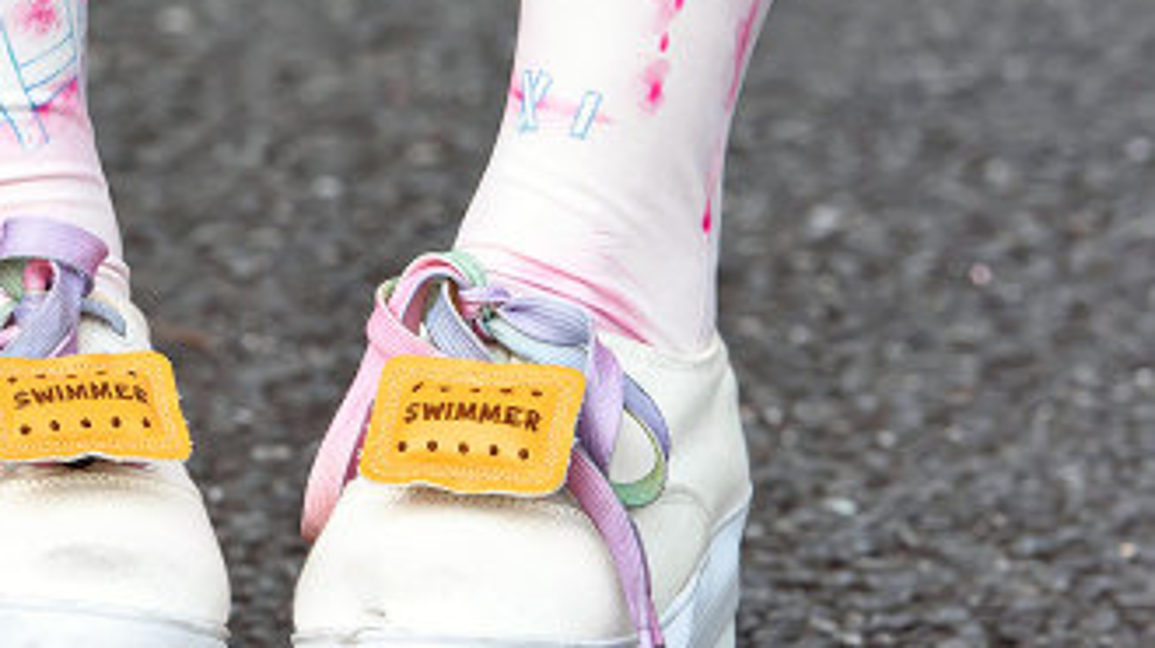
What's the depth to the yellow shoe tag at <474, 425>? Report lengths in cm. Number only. 132.4
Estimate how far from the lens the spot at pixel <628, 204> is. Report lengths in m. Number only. 1.379
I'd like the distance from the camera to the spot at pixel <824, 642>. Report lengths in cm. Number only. 158.8
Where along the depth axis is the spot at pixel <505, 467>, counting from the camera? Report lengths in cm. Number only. 131.6
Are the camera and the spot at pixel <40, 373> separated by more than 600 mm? yes
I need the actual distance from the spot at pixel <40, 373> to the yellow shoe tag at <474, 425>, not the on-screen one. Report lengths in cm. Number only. 11.7
